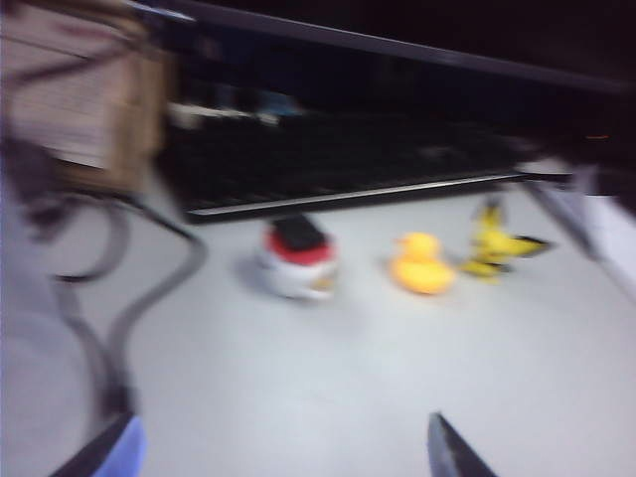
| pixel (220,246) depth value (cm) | 37.6 |
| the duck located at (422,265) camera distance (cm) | 37.9 |
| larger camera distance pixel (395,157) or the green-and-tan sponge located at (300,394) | no green-and-tan sponge in this image |
